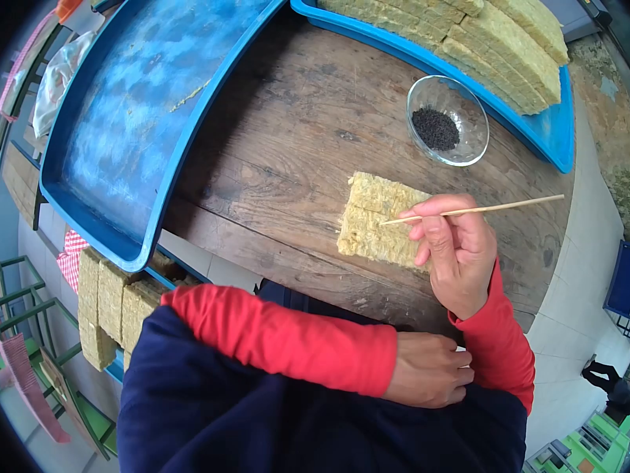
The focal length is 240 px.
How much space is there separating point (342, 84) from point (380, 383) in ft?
0.93

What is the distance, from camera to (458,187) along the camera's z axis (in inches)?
8.92

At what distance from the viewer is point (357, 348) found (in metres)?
0.17

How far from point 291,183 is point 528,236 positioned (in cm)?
31.4

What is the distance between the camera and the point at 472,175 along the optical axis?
22.4 centimetres

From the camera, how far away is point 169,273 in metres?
0.44

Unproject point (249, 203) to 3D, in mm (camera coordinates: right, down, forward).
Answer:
(-63, -31, 223)

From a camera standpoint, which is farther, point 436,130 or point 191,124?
point 436,130

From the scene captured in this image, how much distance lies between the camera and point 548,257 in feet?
0.77

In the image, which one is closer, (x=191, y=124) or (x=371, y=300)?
(x=191, y=124)

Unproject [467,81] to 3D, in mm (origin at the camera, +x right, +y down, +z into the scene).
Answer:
(148, -156, 166)

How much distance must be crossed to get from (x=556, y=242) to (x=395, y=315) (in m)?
0.30

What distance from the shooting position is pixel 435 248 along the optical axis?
162 mm

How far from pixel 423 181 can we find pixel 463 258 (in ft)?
0.33

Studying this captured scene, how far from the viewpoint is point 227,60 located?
0.522 feet

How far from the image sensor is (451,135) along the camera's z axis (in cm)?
20.8

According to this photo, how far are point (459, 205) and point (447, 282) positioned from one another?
6.0 centimetres

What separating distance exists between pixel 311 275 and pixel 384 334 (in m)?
0.09

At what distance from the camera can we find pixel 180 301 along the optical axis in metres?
0.20

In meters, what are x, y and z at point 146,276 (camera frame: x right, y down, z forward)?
(-0.338, 0.078, 0.389)
